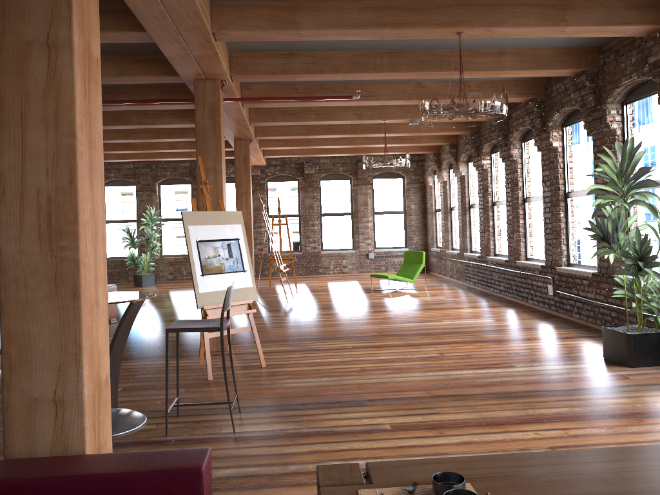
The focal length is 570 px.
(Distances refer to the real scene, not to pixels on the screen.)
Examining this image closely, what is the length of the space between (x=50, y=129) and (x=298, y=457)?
2.34 meters

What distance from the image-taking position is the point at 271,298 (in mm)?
11152

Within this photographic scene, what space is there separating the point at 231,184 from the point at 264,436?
12.5m

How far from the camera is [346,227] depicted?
16.0 metres

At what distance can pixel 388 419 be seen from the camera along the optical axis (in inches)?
158

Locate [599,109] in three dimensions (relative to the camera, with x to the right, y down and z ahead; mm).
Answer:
(3201, -1331, 6792)

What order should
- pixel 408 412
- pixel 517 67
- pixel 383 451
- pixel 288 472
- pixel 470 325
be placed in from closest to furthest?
pixel 288 472, pixel 383 451, pixel 408 412, pixel 517 67, pixel 470 325

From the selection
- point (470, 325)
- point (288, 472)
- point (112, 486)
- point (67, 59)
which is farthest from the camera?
point (470, 325)

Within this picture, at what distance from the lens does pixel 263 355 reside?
20.3 feet

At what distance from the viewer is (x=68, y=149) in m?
2.07

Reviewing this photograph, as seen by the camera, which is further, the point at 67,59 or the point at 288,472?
the point at 288,472

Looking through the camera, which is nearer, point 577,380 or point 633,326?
point 577,380

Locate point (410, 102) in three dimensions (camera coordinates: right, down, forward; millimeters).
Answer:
(1163, -1715, 8276)

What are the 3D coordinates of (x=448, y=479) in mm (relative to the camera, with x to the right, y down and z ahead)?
(367, 802, 1770)

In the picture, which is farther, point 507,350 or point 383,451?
point 507,350

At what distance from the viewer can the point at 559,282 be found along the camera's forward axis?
803cm

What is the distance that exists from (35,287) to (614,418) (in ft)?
12.1

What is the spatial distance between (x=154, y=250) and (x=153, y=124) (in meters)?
6.22

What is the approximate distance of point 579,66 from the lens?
676 centimetres

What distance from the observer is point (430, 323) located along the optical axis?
25.5 feet

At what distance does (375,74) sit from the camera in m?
6.65

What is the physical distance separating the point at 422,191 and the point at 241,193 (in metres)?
6.69

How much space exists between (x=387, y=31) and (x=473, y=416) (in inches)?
132
